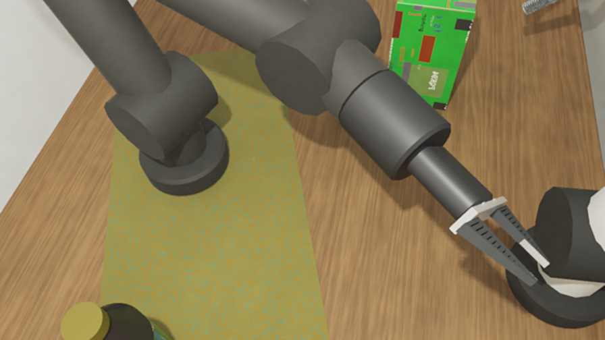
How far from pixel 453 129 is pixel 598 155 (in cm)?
18.1

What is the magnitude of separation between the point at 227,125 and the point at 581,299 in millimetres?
466

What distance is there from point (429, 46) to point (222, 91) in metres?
0.299

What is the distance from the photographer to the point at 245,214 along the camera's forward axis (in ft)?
1.884

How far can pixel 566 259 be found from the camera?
0.394m

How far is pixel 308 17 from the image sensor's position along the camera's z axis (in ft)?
1.347

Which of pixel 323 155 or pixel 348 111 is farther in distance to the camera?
pixel 323 155

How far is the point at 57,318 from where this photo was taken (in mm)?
516

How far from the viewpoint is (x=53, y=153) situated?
644 mm

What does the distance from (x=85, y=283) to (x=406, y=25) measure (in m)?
0.477

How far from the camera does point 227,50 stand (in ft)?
2.420

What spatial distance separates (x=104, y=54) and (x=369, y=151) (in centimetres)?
27.0

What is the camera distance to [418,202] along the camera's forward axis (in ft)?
1.882

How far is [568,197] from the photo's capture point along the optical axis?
0.403 metres

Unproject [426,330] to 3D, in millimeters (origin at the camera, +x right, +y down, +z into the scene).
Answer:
(129, 168, 489)

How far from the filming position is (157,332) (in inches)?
16.22

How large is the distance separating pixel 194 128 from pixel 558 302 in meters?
0.428

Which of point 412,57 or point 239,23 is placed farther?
point 412,57

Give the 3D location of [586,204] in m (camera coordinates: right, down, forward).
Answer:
(0.240, 0.029, 0.396)

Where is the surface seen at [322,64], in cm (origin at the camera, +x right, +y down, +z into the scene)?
(1.7, -8.9, 39.5)
